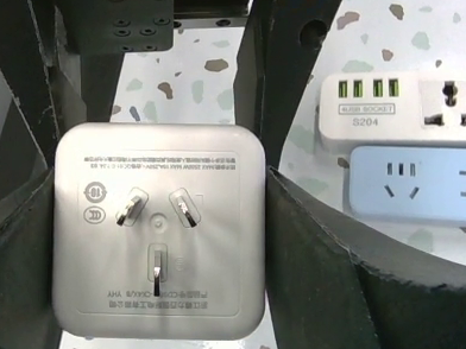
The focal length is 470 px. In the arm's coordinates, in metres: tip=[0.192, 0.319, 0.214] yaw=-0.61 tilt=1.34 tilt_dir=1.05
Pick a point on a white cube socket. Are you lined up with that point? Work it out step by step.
White cube socket: pixel (161, 202)
Going straight down, the gripper lands at: (159, 176)
Gap right in the picture ≈ 0.009 m
Gap up in the picture ≈ -0.015 m
Picture right, in the arm's axes = (cos(yaw), sin(yaw)) = (cos(-0.61), sin(-0.61)) = (0.820, -0.573)
Picture up, in the arm's axes = (-sin(yaw), cos(yaw)) = (0.573, 0.820)
Move = gap right × picture right + gap up × picture up = 0.009 × (0.820, -0.573) + (-0.015) × (0.573, 0.820) = (-0.001, -0.017) m
New position = tip + move = (0.192, 0.319) + (-0.001, -0.017) = (0.191, 0.302) m
Length of the move = √((-0.001)² + (-0.017)²) = 0.017 m
Lined up (within 0.02 m)? 0.017 < 0.02, so yes
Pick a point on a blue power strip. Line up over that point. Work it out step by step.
Blue power strip: pixel (459, 186)
Going straight down, the gripper lands at: (159, 176)
Gap right in the picture ≈ 0.121 m
Gap up in the picture ≈ 0.033 m, after correcting for the viewing angle (in raw pixels, the point is below the landing spot)
Picture right, in the arm's axes = (cos(yaw), sin(yaw)) = (cos(-0.61), sin(-0.61)) = (0.820, -0.573)
Picture up, in the arm's axes = (-sin(yaw), cos(yaw)) = (0.573, 0.820)
Move = gap right × picture right + gap up × picture up = 0.121 × (0.820, -0.573) + 0.033 × (0.573, 0.820) = (0.118, -0.042) m
New position = tip + move = (0.192, 0.319) + (0.118, -0.042) = (0.310, 0.277) m
Length of the move = √(0.118² + (-0.042)²) = 0.125 m
Lined up already (within 0.02 m)? 0.125 ≥ 0.02, so no
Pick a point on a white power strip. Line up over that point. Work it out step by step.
White power strip: pixel (438, 107)
Going straight down, the gripper lands at: (159, 176)
Gap right in the picture ≈ 0.120 m
Gap up in the picture ≈ 0.083 m
Picture right, in the arm's axes = (cos(yaw), sin(yaw)) = (cos(-0.61), sin(-0.61)) = (0.820, -0.573)
Picture up, in the arm's axes = (-sin(yaw), cos(yaw)) = (0.573, 0.820)
Move = gap right × picture right + gap up × picture up = 0.120 × (0.820, -0.573) + 0.083 × (0.573, 0.820) = (0.146, -0.001) m
New position = tip + move = (0.192, 0.319) + (0.146, -0.001) = (0.338, 0.318) m
Length of the move = √(0.146² + (-0.001)²) = 0.146 m
Lined up already (within 0.02 m)? 0.146 ≥ 0.02, so no
